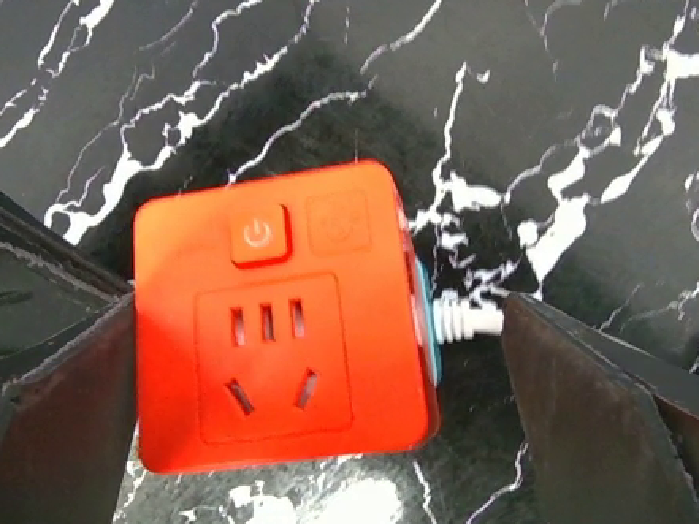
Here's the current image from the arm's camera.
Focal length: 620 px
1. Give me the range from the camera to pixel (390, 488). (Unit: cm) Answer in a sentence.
The range from the camera to pixel (390, 488) is 21.1 centimeters.
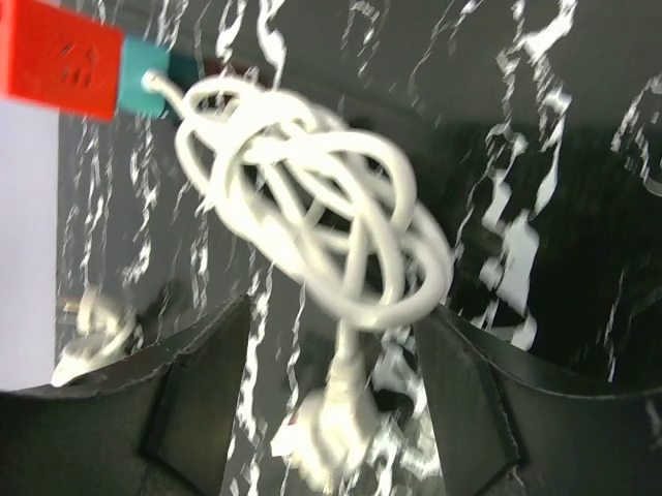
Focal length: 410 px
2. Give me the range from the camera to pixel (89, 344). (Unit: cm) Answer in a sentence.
The range from the camera to pixel (89, 344) is 32.3 centimeters.
